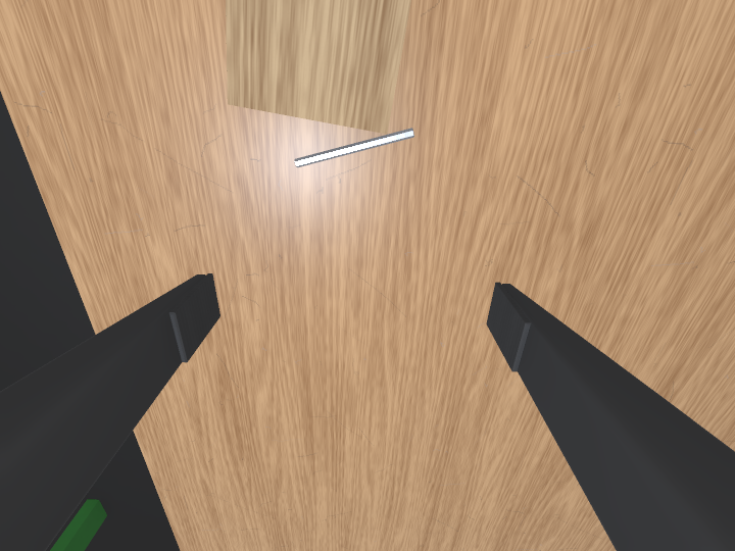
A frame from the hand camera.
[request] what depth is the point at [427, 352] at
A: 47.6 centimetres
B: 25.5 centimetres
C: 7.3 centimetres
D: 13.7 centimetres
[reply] B
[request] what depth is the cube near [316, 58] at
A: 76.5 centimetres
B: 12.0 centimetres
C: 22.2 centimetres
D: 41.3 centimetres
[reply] B
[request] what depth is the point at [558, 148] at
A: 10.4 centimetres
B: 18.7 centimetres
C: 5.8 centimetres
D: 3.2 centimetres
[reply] B
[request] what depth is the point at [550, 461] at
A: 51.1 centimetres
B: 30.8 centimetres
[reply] B
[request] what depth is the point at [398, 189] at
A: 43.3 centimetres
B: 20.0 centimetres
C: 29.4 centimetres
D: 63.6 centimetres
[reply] B
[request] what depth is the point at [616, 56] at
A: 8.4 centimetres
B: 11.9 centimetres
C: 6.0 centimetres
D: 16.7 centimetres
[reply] D
